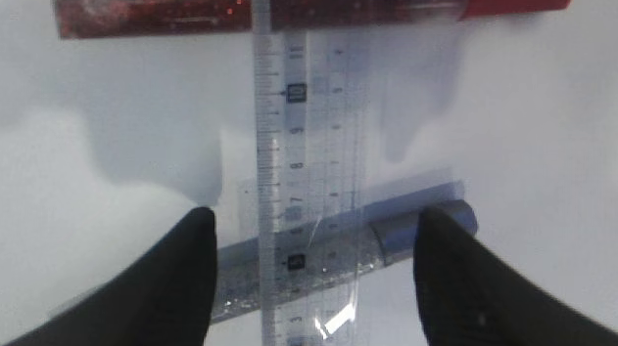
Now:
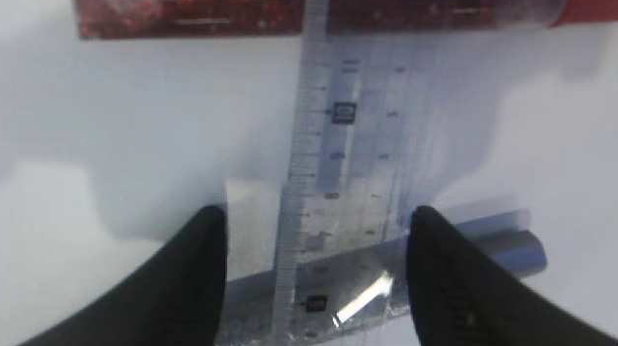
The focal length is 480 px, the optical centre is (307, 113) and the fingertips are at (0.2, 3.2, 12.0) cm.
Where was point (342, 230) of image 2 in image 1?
[309, 195]
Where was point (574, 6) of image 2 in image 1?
[476, 3]
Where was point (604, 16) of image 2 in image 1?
[503, 10]
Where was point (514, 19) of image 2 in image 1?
[426, 14]
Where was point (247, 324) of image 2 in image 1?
[239, 283]
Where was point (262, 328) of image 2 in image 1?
[252, 288]
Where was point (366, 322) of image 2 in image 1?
[342, 276]
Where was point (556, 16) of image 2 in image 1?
[462, 11]
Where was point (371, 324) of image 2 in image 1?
[347, 278]
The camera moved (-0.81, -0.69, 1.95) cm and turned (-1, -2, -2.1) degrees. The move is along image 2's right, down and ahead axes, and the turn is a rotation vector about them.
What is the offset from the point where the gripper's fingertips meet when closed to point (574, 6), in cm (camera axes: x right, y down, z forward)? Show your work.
Match in image 1: (476, 3)
Lens distortion: small
Without the rotation = (476, 3) rotated by (1, 2, 2.1) degrees = (500, -1)
Parallax in x = 500 − 574 = -74 px
Pixels from centre = 500 − 307 = 193 px
Depth = (focal length × move right − pixels from centre × move ahead) / parallax = (480 × (-0.81) − 193 × 1.95) / (-74) = (-388.8 − 376.35) / (-74) = -765.15 / (-74) = 10.3 cm
Right of the camera = (x − centre x) × depth / focal length = (574 − 307) × 10.3 / 480 = 5.7 cm
Down from the camera = (y − centre y) × depth / focal length = (6 − 113) × 10.3 / 480 = -2.3 cm
From the fingertips = (right, down, depth) − fingertips = (5.7, -2.3, 10.3) − (0.2, 3.2, 12.0) = (5.5, -5.5, -1.7) cm
Between the fingers? no
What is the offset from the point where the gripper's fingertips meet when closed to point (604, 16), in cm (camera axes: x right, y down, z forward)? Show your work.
Match in image 1: (503, 10)
Lens distortion: small
Without the rotation = (503, 10) rotated by (1, 2, 2.1) degrees = (528, 7)
Parallax in x = 528 − 604 = -76 px
Pixels from centre = 528 − 307 = 221 px
Depth = (focal length × move right − pixels from centre × move ahead) / parallax = (480 × (-0.81) − 221 × 1.95) / (-76) = (-388.8 − 430.95) / (-76) = -819.75 / (-76) = 10.8 cm
Right of the camera = (x − centre x) × depth / focal length = (604 − 307) × 10.8 / 480 = 6.7 cm
Down from the camera = (y − centre y) × depth / focal length = (16 − 113) × 10.8 / 480 = -2.2 cm
From the fingertips = (right, down, depth) − fingertips = (6.7, -2.2, 10.8) − (0.2, 3.2, 12.0) = (6.5, -5.4, -1.2) cm
Between the fingers? no
